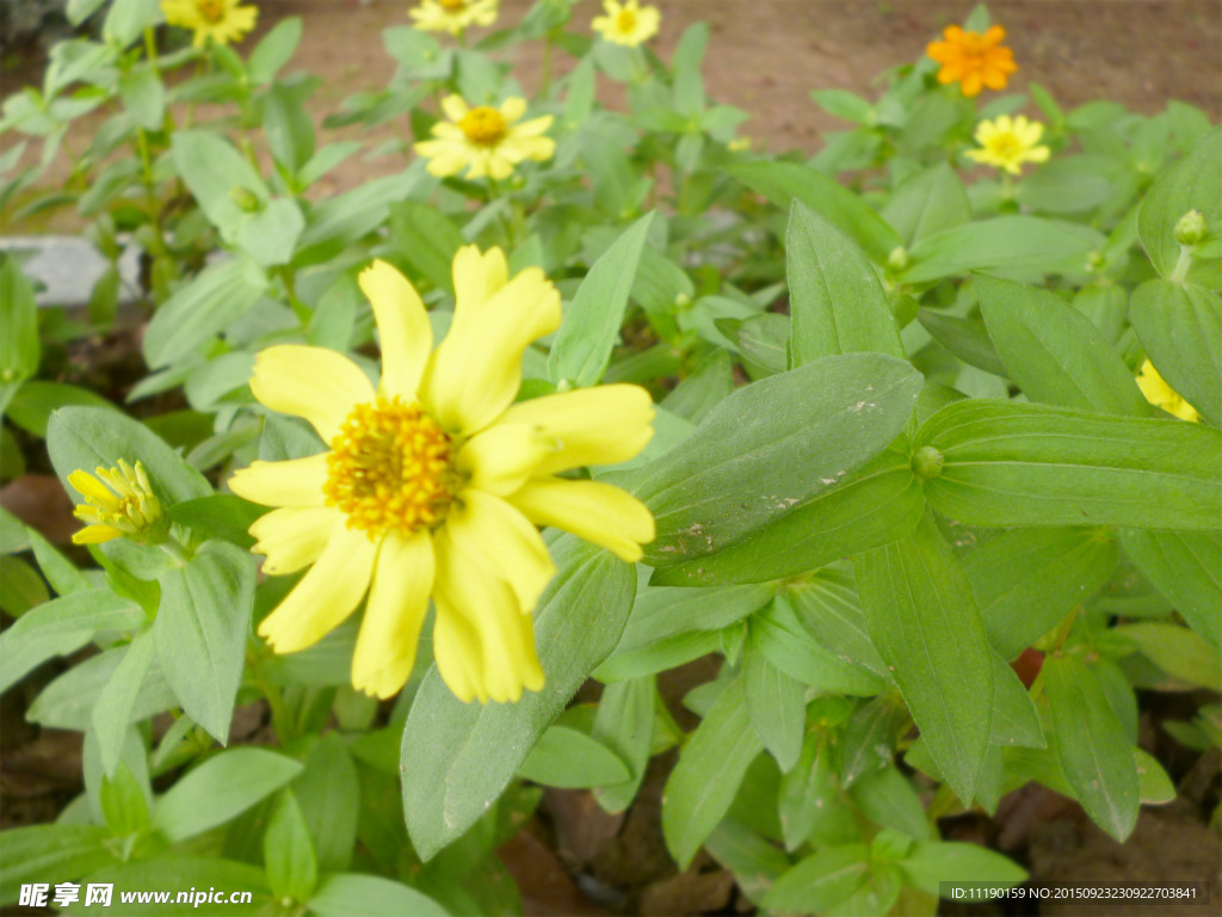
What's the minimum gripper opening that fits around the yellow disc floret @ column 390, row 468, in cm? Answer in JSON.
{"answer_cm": 1.3}
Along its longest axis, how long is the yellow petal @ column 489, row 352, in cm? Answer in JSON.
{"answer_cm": 1.7}
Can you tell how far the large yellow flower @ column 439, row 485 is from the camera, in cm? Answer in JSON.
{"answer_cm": 10.5}
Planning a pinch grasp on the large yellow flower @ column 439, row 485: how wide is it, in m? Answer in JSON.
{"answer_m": 0.043}
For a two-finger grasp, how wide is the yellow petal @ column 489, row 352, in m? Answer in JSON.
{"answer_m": 0.008}
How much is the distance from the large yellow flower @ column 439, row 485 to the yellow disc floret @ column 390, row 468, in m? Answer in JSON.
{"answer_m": 0.005}
